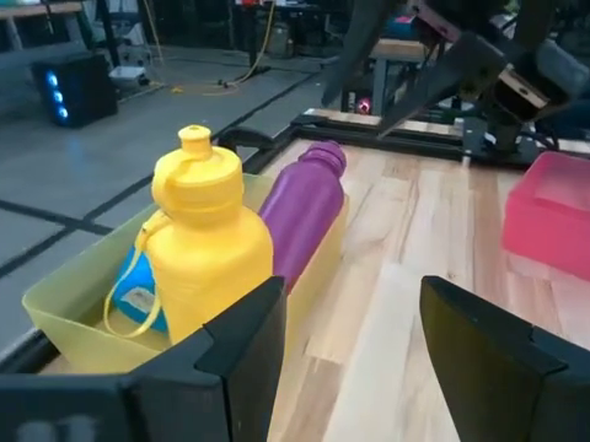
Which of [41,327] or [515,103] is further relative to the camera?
[41,327]

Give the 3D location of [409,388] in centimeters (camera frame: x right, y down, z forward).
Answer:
(8.9, 13.0, 30.1)

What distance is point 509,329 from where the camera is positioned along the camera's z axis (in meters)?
0.070

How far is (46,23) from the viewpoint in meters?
3.266

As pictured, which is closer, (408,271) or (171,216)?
(171,216)

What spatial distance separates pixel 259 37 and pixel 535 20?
503.6 cm

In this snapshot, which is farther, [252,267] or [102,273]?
[102,273]

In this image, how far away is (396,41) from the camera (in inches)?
71.77

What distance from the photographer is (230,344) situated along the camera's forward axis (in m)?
0.068

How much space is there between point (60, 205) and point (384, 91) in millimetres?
1805

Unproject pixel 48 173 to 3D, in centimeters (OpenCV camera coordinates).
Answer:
(-152.9, -29.4, 257.4)

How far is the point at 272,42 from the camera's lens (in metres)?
4.831

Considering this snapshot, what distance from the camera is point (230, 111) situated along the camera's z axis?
3600mm

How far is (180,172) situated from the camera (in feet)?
0.677

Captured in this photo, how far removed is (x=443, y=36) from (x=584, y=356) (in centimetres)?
22.5

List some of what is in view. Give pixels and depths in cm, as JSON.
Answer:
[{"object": "yellow bin", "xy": [74, 306], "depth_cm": 33.8}, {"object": "purple bottle", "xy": [301, 221], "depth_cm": 35.9}]

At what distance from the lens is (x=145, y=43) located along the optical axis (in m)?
4.972

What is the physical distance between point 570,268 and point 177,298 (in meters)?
0.402
